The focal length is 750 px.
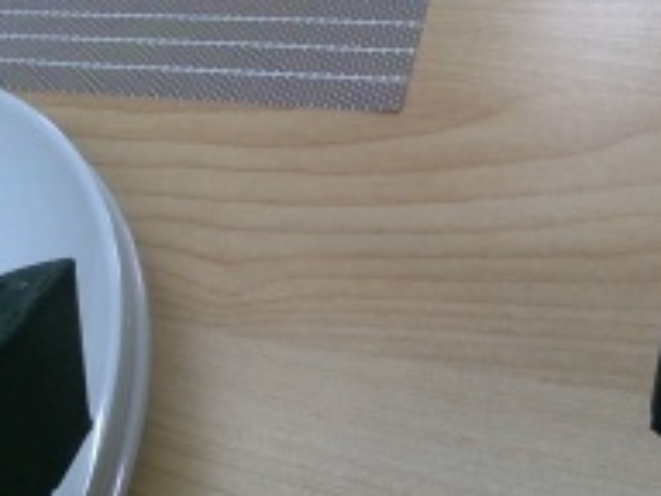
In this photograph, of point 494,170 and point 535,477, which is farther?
point 494,170

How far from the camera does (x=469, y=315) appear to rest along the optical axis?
0.533 ft

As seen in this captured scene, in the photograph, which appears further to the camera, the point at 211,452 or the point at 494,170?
the point at 494,170

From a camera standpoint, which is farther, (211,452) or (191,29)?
(191,29)

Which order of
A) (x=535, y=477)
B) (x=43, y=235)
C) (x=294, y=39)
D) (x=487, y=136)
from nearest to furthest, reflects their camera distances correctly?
(x=535, y=477) → (x=43, y=235) → (x=487, y=136) → (x=294, y=39)

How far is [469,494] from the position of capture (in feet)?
0.458

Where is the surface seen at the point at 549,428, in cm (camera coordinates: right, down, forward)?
(4.2, 3.5, 14.5)

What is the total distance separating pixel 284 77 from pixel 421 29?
0.142ft

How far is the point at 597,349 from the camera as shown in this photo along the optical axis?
6.07 inches

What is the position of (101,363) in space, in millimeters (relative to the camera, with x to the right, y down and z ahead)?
(-42, 21, 136)

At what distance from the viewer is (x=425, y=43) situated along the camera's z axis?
0.717 ft

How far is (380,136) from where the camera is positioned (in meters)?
0.198

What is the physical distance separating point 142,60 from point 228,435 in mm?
129

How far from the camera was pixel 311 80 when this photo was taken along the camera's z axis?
21.4 centimetres

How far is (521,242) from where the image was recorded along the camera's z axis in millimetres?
172

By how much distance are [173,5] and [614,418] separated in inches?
7.30

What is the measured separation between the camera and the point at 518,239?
173mm

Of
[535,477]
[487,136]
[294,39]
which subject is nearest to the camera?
[535,477]

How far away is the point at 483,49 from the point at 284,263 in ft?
0.290

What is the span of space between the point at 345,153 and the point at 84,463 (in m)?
0.105

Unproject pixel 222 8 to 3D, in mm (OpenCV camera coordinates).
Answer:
(-35, -77, 241)

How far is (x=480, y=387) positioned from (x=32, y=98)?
0.527 ft

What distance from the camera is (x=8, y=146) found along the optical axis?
17.7 cm
